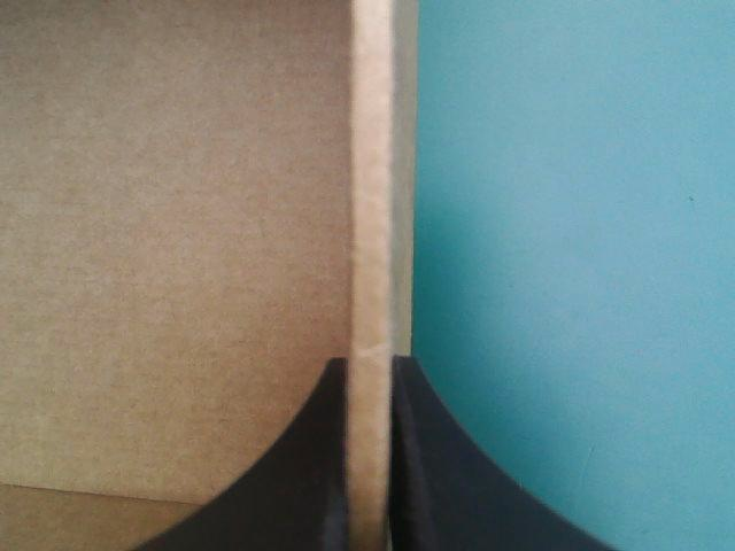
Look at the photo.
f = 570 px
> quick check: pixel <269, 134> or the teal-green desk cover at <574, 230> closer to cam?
pixel <269, 134>
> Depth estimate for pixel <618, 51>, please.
30.1 cm
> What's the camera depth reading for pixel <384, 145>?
8.5 cm
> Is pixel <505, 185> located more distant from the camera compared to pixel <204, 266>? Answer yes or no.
yes
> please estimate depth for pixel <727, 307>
25.8 cm
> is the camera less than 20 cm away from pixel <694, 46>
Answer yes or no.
no
